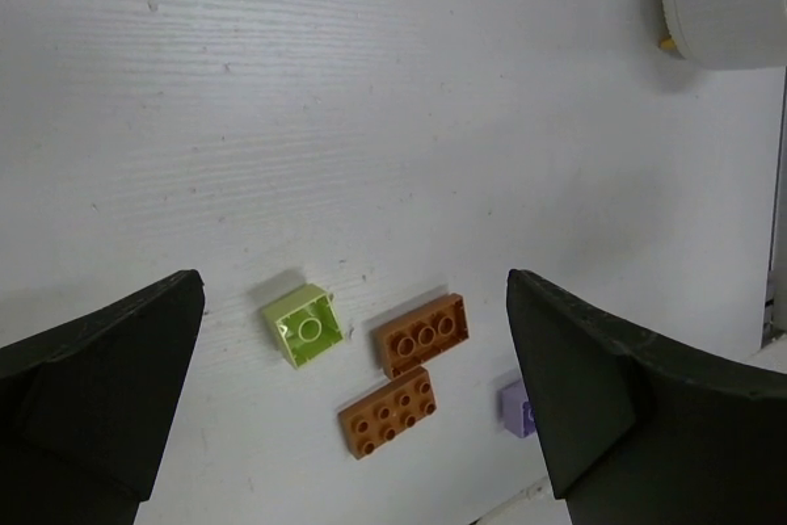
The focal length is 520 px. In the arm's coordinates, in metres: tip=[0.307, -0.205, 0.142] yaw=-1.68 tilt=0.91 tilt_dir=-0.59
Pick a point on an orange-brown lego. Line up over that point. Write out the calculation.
Orange-brown lego: pixel (388, 411)
Spot straight below the gripper: (228, 233)
Error right in the image ≈ 0.092 m
Error up in the image ≈ -0.117 m
Image right, in the arm's axes = (cos(yaw), sin(yaw)) = (cos(-1.68), sin(-1.68)) = (-0.109, -0.994)
Image up, in the arm's axes = (-sin(yaw), cos(yaw)) = (0.994, -0.109)
Move = error right × image right + error up × image up = 0.092 × (-0.109, -0.994) + (-0.117) × (0.994, -0.109) = (-0.126, -0.079) m
Goal = tip + move = (0.307, -0.205) + (-0.126, -0.079) = (0.181, -0.284) m
Distance to move = √((-0.126)² + (-0.079)²) = 0.149 m
Lined up before moving (within 0.02 m)? 0.149 ≥ 0.02, so no
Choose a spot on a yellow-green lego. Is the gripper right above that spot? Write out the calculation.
Yellow-green lego: pixel (302, 319)
Spot straight below the gripper: (228, 233)
Error right in the image ≈ 0.031 m
Error up in the image ≈ -0.045 m
Image right, in the arm's axes = (cos(yaw), sin(yaw)) = (cos(-1.68), sin(-1.68)) = (-0.109, -0.994)
Image up, in the arm's axes = (-sin(yaw), cos(yaw)) = (0.994, -0.109)
Move = error right × image right + error up × image up = 0.031 × (-0.109, -0.994) + (-0.045) × (0.994, -0.109) = (-0.048, -0.026) m
Goal = tip + move = (0.307, -0.205) + (-0.048, -0.026) = (0.259, -0.231) m
Distance to move = √((-0.048)² + (-0.026)²) = 0.055 m
Lined up (within 0.02 m)? 0.055 ≥ 0.02, so no
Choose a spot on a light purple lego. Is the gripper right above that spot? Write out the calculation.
Light purple lego: pixel (517, 414)
Spot straight below the gripper: (228, 233)
Error right in the image ≈ 0.200 m
Error up in the image ≈ -0.145 m
Image right, in the arm's axes = (cos(yaw), sin(yaw)) = (cos(-1.68), sin(-1.68)) = (-0.109, -0.994)
Image up, in the arm's axes = (-sin(yaw), cos(yaw)) = (0.994, -0.109)
Move = error right × image right + error up × image up = 0.200 × (-0.109, -0.994) + (-0.145) × (0.994, -0.109) = (-0.166, -0.183) m
Goal = tip + move = (0.307, -0.205) + (-0.166, -0.183) = (0.141, -0.388) m
Distance to move = √((-0.166)² + (-0.183)²) = 0.247 m
Lined up (within 0.02 m)? 0.247 ≥ 0.02, so no
